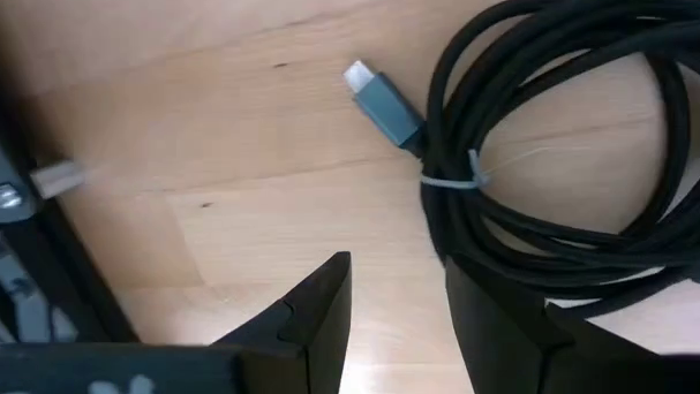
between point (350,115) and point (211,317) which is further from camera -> Point (211,317) is deeper.
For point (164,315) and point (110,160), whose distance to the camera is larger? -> That would be point (164,315).
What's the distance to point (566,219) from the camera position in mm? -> It's roughly 118 mm from the lens.
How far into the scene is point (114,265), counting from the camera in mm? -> That's 172 mm.
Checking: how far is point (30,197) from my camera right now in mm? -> I'd say 132 mm.
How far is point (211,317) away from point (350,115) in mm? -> Approximately 118 mm.
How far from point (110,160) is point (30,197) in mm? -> ~28 mm
